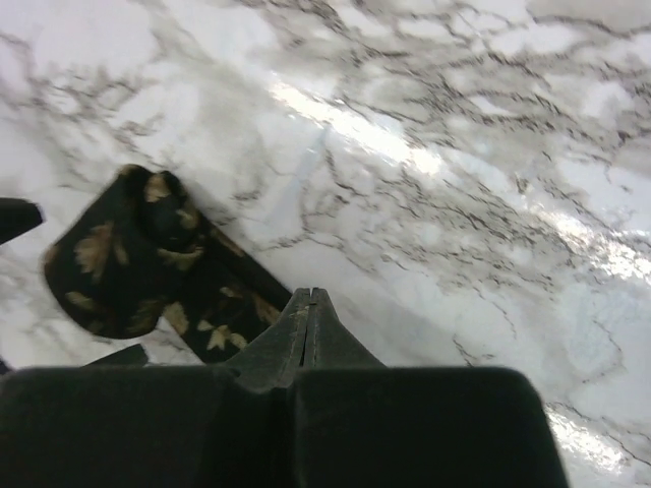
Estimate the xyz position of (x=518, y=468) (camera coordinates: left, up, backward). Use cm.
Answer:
(-1.4, -1.6, -2.9)

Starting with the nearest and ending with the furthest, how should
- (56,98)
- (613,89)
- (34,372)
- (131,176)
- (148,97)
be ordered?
(34,372) → (613,89) → (131,176) → (148,97) → (56,98)

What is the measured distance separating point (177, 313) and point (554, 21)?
23.6 cm

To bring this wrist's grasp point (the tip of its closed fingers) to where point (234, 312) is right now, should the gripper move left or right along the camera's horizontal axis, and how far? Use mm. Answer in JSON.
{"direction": "left", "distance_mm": 45}

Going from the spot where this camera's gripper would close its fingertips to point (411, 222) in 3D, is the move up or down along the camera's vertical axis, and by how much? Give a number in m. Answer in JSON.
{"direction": "up", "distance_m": 0.031}

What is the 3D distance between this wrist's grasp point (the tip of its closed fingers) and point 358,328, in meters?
0.07

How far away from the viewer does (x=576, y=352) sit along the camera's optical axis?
6.91 inches

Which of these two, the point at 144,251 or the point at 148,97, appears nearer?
the point at 144,251

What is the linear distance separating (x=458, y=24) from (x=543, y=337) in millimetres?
148

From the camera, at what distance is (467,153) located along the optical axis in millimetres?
184

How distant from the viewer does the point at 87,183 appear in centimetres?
25.5

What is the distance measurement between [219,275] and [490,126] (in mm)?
155

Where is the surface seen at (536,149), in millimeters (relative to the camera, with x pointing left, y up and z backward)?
(-92, 43, -175)

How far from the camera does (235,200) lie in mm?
223

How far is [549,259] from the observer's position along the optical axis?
0.18 m

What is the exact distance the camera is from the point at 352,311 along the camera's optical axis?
0.21 meters

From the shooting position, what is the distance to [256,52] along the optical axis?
0.699 feet

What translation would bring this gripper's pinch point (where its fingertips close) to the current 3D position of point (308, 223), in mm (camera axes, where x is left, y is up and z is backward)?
(4, 32, -61)

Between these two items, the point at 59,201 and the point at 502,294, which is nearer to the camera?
the point at 502,294

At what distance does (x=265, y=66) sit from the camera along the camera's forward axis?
212 millimetres

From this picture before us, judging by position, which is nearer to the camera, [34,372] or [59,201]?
[34,372]

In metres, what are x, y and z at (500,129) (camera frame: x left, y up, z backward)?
(-0.078, 0.053, -0.179)

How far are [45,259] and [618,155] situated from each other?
0.26m

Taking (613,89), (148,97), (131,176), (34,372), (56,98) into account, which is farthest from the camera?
(56,98)

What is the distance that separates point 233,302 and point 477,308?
4.90 inches

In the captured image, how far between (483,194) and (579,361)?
0.09m

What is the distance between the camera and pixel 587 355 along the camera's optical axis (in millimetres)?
174
